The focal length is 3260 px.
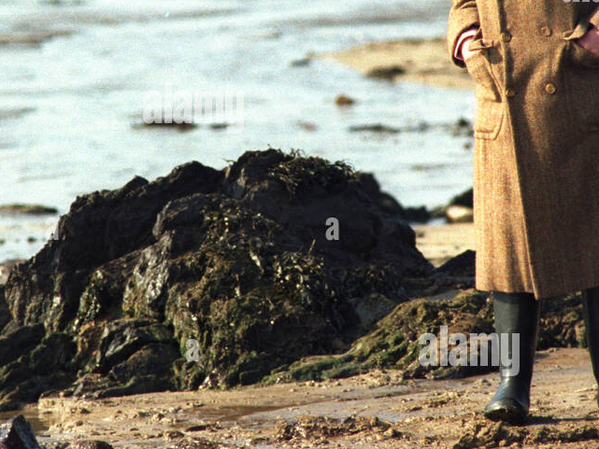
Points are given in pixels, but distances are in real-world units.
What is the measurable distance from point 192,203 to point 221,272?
650 mm

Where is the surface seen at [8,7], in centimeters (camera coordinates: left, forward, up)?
(334, 3746, 250)

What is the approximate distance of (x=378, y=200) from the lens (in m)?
18.1

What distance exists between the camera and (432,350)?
41.9 feet

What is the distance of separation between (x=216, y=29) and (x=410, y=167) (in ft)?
41.7

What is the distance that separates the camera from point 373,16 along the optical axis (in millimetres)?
35941

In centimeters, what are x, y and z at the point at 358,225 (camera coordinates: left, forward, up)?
(-26, 1472, 0)

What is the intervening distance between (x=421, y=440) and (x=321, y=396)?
5.18 ft

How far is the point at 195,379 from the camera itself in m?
13.1

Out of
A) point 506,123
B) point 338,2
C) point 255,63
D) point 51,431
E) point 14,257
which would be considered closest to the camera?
point 506,123

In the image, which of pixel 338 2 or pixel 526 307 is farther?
pixel 338 2

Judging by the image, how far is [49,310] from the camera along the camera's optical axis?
14023 mm

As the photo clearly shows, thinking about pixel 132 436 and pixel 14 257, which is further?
pixel 14 257

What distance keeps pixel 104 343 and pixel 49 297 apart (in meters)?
0.68

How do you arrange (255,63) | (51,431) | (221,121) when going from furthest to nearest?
(255,63)
(221,121)
(51,431)

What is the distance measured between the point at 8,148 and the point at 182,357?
10.5 meters

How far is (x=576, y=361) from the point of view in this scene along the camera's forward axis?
41.5 feet

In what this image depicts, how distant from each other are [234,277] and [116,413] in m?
1.27

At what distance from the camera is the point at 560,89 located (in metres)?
9.92

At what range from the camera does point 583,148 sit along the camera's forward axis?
32.7ft

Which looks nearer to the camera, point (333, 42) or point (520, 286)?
point (520, 286)

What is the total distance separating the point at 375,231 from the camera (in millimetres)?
14844

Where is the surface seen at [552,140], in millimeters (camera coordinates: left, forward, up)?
(-772, 9980, 257)
